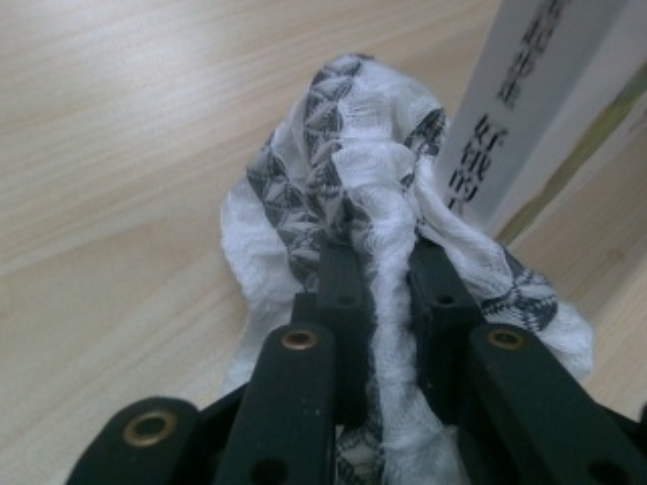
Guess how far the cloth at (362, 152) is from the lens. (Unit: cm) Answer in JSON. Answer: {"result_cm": 9}
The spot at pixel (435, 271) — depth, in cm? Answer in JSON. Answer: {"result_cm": 8}
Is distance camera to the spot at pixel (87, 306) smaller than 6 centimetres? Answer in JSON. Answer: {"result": false}
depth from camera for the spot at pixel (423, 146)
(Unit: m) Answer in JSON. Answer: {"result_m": 0.10}
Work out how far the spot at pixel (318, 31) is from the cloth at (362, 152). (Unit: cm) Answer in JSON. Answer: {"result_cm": 15}
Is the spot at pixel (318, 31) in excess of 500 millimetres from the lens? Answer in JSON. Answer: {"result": false}
